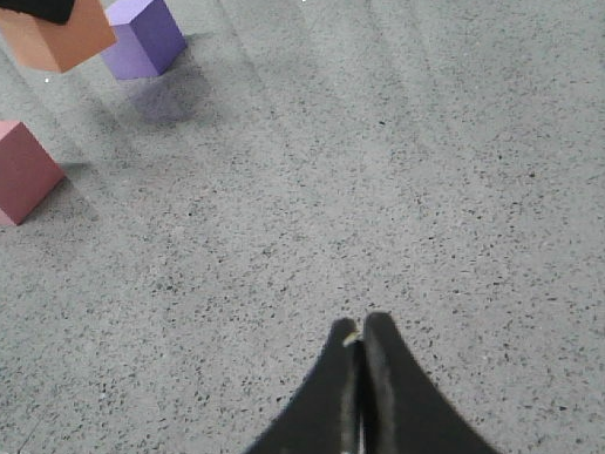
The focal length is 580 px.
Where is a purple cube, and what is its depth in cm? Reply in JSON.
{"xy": [150, 39], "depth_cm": 57.7}
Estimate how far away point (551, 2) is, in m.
0.482
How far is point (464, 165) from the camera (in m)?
0.368
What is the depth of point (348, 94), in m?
0.468
